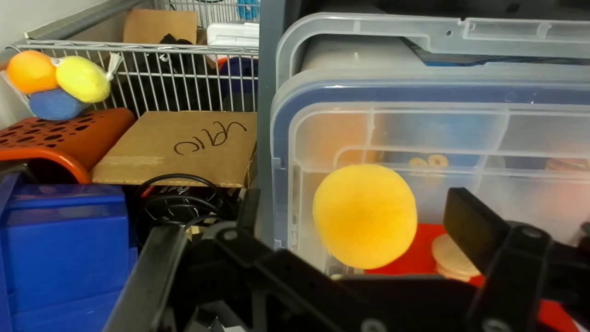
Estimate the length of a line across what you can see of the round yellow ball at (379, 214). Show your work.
True span ≈ 6.3 cm
Endpoints: (313, 220), (416, 212)
Span in the image = √((416 − 313)² + (220 − 212)²) = 103 px
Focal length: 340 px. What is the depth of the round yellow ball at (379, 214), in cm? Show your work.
Depth = focal length × true span / span in the image = 340 × 6.3 / 103 = 20.8 cm
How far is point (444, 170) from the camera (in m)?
0.241
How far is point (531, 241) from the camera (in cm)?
11.0
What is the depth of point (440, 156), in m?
0.233
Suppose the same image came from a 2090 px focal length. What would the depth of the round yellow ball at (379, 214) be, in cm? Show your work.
Depth = focal length × true span / span in the image = 2090 × 6.3 / 103 = 127.8 cm
